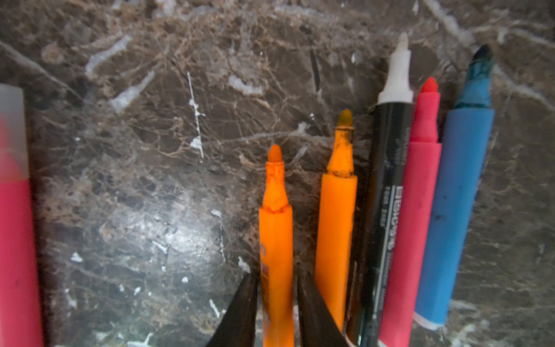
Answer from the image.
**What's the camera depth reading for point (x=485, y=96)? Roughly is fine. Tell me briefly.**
Maybe 81 mm.

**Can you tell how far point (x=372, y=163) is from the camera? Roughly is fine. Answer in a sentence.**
It's 85 mm away.

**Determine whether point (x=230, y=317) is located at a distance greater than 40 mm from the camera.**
Yep.

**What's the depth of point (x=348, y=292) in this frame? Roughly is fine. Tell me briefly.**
About 99 mm.

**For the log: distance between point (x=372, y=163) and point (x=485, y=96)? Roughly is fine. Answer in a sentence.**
It comes to 52 mm.

